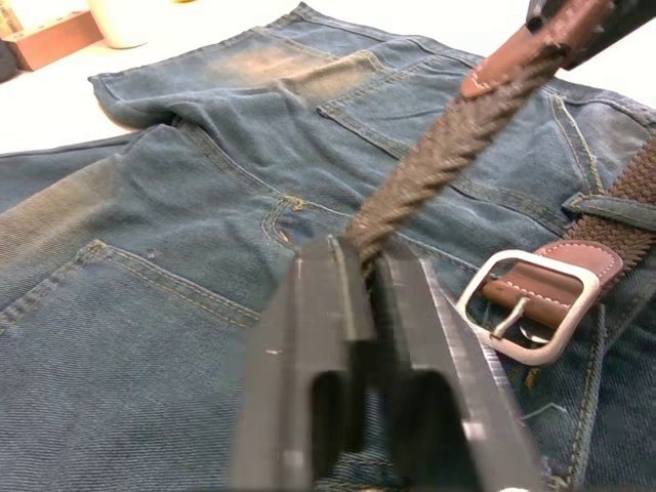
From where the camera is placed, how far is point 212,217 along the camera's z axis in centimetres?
24.8

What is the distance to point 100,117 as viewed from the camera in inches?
15.05

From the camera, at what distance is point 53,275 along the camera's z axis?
0.21 meters

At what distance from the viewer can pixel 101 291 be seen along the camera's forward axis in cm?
20.7

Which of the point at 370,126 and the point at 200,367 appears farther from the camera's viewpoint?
the point at 370,126

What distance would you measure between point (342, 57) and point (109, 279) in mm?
303

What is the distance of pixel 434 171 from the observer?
7.8 cm

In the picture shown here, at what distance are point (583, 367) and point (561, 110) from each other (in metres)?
0.23

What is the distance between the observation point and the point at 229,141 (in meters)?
0.29

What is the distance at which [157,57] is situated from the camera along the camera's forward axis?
49.0 centimetres

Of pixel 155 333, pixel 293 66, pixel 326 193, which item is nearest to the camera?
pixel 155 333

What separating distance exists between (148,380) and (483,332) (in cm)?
14.1

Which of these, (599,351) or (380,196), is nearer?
(380,196)

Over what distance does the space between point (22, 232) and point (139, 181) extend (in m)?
0.07

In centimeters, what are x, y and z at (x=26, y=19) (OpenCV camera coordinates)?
(-39.5, -29.5, 52.9)

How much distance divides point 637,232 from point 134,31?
57.7 centimetres

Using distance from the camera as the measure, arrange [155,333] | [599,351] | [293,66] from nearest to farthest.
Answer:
1. [599,351]
2. [155,333]
3. [293,66]

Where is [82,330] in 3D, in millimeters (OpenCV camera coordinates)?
(-116, 41, 191)

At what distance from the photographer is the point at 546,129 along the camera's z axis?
0.928ft

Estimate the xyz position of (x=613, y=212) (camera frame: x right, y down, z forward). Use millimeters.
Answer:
(135, -15, 187)

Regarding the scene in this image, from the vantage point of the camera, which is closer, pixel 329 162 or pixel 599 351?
pixel 599 351

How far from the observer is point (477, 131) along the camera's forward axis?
0.08 m

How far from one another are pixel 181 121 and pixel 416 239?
8.18 inches
